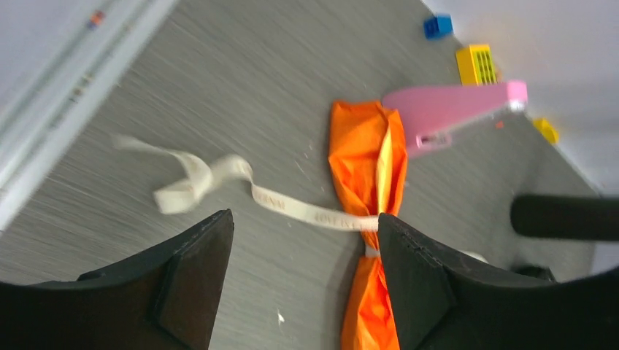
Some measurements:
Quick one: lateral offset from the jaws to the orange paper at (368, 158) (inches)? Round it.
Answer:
right by 3 inches
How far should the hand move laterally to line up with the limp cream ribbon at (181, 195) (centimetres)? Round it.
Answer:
left by 15 centimetres
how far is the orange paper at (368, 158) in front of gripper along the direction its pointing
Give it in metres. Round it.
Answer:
roughly 0.22 metres
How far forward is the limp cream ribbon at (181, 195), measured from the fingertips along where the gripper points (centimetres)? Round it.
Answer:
roughly 14 centimetres
